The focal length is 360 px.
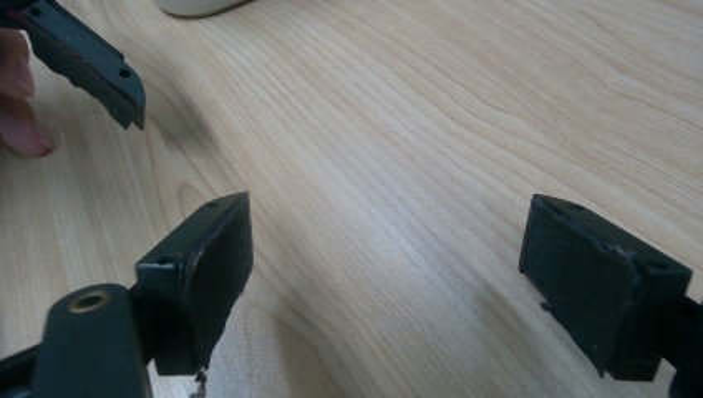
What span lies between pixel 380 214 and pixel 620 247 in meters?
0.074

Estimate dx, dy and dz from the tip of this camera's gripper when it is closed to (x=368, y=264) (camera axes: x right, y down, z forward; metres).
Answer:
(-0.003, 0.013, 0.006)

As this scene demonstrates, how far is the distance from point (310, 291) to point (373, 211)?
3.6 cm

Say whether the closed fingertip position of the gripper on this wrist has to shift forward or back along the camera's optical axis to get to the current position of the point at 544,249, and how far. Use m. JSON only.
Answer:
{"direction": "back", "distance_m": 0.027}

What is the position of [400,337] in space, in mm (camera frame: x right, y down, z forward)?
(15, 40, 105)

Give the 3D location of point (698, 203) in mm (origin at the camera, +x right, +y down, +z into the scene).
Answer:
(123, 1, 126)

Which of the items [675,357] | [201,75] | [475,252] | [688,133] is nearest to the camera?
[675,357]

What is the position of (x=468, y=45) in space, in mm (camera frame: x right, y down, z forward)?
(61, -80, 185)

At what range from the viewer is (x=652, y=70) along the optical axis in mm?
168

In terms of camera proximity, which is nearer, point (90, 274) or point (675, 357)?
point (675, 357)

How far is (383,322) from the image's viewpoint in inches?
4.23

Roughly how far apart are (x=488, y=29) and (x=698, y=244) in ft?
0.448

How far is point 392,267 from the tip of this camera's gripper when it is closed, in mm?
16

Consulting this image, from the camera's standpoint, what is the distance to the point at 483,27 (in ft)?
0.636

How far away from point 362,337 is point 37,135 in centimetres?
15.9

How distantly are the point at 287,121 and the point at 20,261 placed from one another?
109mm

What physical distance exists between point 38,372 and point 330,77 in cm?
15.6

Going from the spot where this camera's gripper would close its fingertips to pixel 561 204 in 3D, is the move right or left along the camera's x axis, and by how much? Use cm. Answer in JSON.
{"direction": "right", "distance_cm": 4.1}

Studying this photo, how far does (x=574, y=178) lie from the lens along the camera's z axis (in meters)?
0.135

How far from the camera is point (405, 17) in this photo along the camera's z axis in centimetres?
20.2

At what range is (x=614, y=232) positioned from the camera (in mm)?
72

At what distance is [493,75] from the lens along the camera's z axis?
170 millimetres

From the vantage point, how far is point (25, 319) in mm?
113

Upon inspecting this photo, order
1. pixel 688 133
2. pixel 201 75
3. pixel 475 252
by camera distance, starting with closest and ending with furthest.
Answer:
pixel 475 252 < pixel 688 133 < pixel 201 75

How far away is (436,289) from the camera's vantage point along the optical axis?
11.3cm

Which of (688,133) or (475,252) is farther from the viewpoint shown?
(688,133)

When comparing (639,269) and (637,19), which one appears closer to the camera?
(639,269)
